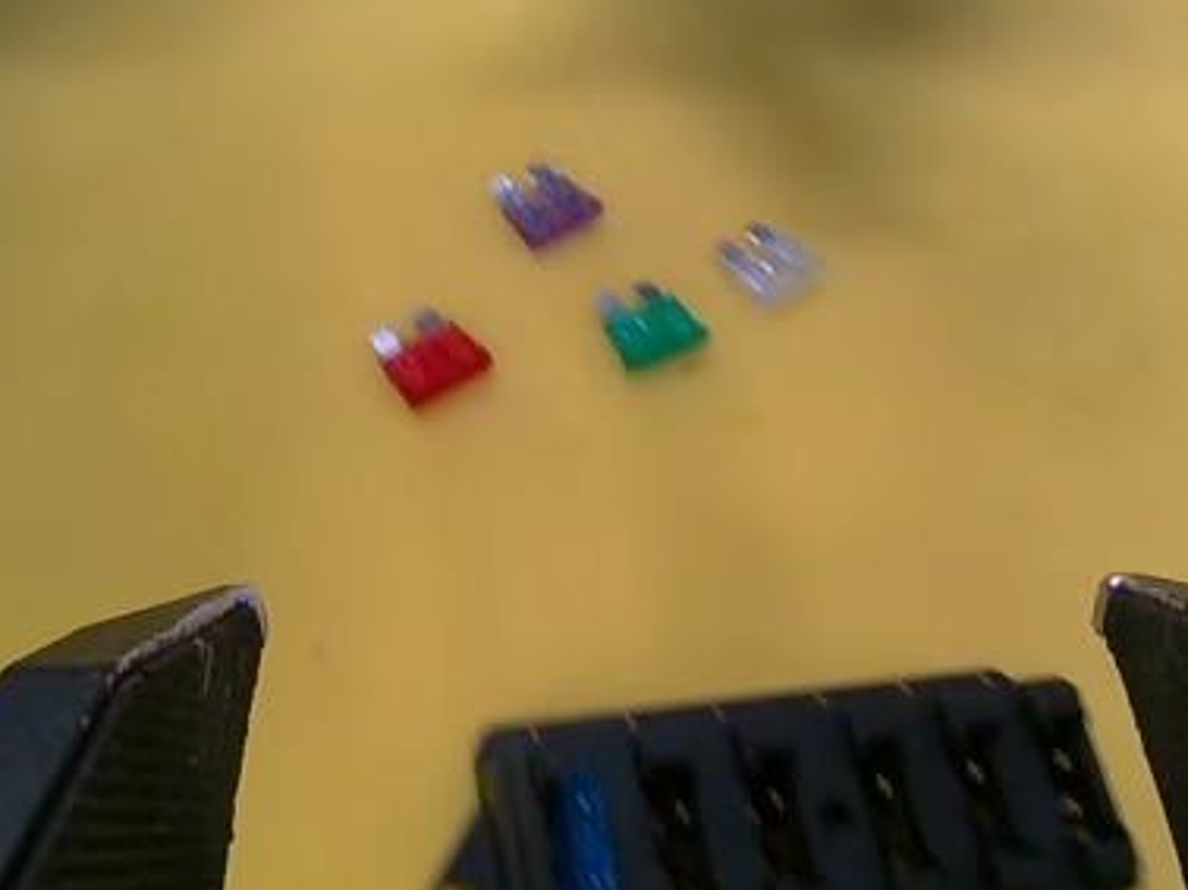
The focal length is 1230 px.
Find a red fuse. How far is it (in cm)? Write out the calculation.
Pixel: (438, 356)
Endpoints: (387, 375), (464, 332)
Span in the image = √((464 - 387)² + (375 - 332)²) = 88 px
Actual span ≈ 1.7 cm
Depth = focal length · actual span / span in the image = 1230 · 1.7 / 88 = 23.8 cm
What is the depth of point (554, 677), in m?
0.210
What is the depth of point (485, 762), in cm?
18.6
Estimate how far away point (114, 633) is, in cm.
8.6
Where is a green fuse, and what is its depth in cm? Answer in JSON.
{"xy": [655, 331], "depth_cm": 24.5}
